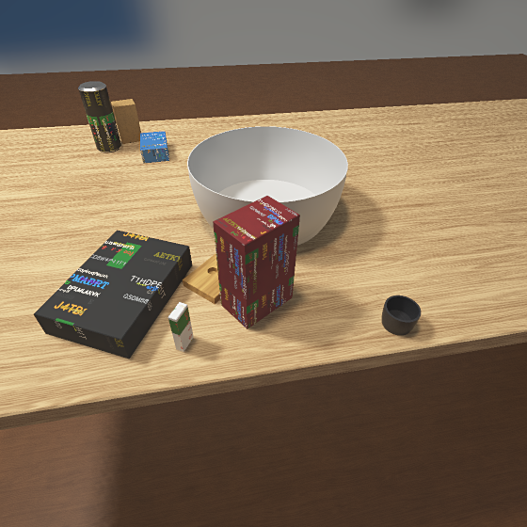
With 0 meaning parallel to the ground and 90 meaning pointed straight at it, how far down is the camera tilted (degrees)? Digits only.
43
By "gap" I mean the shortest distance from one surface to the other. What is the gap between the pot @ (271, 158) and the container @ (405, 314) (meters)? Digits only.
0.154
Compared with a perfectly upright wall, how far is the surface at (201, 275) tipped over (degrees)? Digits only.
90
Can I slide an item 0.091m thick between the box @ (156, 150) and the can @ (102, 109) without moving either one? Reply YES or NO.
NO
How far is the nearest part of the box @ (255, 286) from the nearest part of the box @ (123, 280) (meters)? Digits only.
0.070
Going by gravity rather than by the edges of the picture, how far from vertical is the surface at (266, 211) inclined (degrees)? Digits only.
90
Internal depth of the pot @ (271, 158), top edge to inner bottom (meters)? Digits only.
0.097
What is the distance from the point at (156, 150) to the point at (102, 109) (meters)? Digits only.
0.132
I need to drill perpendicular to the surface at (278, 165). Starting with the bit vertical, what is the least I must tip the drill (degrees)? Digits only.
73
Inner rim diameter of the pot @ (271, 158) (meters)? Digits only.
0.248
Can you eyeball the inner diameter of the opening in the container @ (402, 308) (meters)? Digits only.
0.038
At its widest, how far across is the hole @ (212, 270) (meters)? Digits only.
0.014
